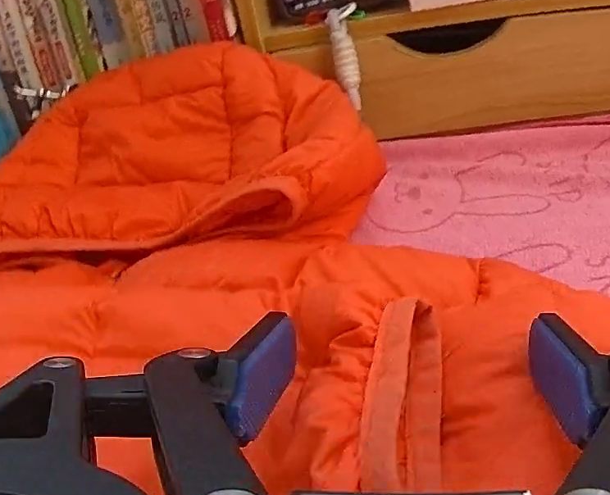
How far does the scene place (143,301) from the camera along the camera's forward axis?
0.244m

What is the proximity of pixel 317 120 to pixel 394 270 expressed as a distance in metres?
0.121

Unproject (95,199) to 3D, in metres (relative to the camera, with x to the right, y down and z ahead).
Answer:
(-0.116, -0.024, 0.322)

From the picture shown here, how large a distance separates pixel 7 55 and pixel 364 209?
334 millimetres

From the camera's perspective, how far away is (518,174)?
326 millimetres

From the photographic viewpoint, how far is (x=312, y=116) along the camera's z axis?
1.042 feet

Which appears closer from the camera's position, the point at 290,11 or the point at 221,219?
the point at 221,219

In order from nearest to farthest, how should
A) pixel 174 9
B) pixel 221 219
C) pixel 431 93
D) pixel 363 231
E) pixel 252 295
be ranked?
pixel 252 295 < pixel 221 219 < pixel 363 231 < pixel 431 93 < pixel 174 9

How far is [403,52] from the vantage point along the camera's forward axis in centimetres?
35.9

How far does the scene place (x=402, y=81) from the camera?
369 millimetres

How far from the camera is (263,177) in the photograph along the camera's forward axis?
0.878 feet

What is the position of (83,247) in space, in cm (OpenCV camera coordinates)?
(-11.4, 0.2, 30.1)

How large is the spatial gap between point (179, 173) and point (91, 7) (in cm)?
20.8

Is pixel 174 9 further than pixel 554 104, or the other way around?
pixel 174 9

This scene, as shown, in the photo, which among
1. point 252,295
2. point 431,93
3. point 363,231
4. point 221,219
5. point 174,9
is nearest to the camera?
point 252,295

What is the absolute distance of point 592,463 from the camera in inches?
2.47

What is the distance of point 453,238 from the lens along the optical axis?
0.975ft

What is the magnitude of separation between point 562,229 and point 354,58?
0.159m

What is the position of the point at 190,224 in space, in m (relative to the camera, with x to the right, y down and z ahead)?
(-0.054, -0.010, 0.284)

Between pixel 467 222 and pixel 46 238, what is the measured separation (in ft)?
0.733

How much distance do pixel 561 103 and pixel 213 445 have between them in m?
0.349

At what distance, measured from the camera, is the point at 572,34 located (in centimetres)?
33.3
